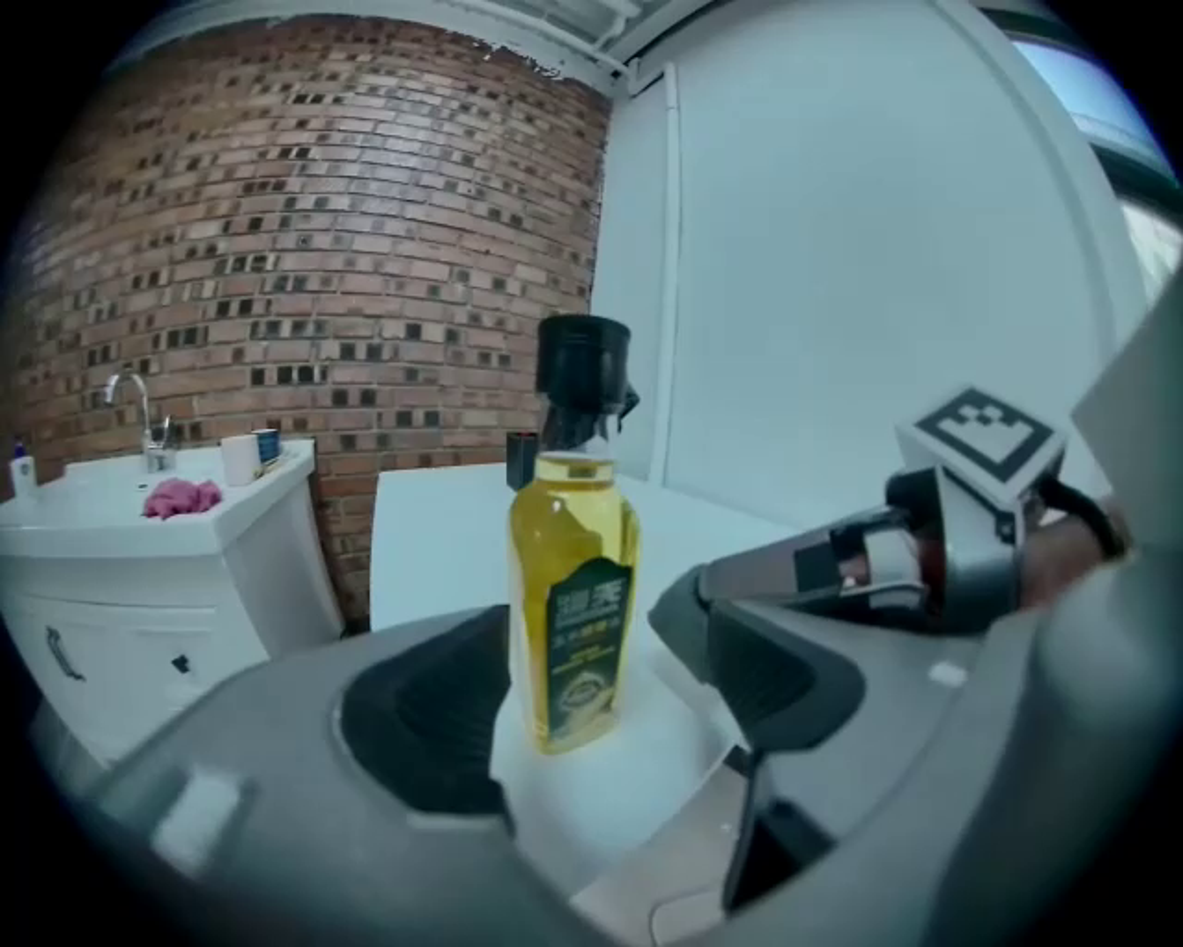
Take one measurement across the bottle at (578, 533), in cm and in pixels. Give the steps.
Physical size ≈ 4.4 cm
Endpoints: (511, 533), (638, 533)
Size in pixels = 638 − 511 = 127 px
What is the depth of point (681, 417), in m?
0.66
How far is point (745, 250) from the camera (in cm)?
47.4
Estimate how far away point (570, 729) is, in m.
0.10
